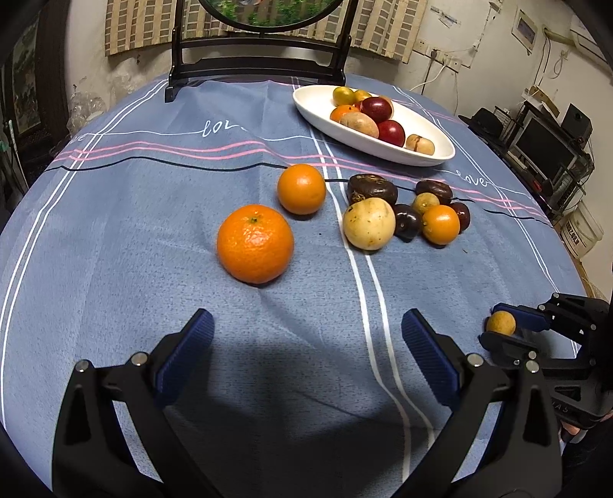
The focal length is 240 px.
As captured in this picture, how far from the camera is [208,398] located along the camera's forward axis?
8.9 centimetres

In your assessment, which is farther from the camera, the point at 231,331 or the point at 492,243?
the point at 492,243

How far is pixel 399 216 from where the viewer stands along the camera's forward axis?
0.589 feet

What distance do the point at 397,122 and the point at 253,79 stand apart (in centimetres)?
34.2

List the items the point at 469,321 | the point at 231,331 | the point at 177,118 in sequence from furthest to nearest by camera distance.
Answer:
1. the point at 177,118
2. the point at 469,321
3. the point at 231,331

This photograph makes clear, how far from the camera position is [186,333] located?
84 mm

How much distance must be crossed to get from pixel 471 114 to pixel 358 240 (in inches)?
62.47

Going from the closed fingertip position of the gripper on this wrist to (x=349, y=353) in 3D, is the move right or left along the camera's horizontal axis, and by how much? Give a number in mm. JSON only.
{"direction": "right", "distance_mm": 25}

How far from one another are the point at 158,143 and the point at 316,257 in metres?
0.218

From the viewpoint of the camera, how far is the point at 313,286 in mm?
147

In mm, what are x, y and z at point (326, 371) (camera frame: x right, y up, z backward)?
(10, -65, -106)

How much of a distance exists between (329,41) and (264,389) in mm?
1121

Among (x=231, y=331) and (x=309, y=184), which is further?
(x=309, y=184)

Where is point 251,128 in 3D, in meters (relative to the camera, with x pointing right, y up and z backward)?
(-0.067, 0.138, -0.256)

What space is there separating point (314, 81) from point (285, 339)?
56.9 cm

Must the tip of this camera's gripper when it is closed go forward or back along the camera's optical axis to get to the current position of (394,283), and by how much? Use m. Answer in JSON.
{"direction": "forward", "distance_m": 0.028}

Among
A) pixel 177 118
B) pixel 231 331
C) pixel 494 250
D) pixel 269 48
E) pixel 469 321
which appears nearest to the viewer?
pixel 231 331

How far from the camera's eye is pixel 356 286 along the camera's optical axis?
0.151 m

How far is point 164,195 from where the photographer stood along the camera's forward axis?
0.166 meters

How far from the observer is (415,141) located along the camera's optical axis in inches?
10.03

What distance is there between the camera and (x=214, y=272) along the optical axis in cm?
13.3

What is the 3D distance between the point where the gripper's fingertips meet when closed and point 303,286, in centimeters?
1.7

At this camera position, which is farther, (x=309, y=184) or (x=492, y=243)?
(x=492, y=243)

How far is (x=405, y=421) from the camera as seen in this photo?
0.284 ft

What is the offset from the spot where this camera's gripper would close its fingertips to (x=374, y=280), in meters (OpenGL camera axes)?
(0.047, 0.009, -0.026)

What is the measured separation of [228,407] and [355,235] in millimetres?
130

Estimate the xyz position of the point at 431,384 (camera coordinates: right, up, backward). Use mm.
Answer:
(50, -56, -71)
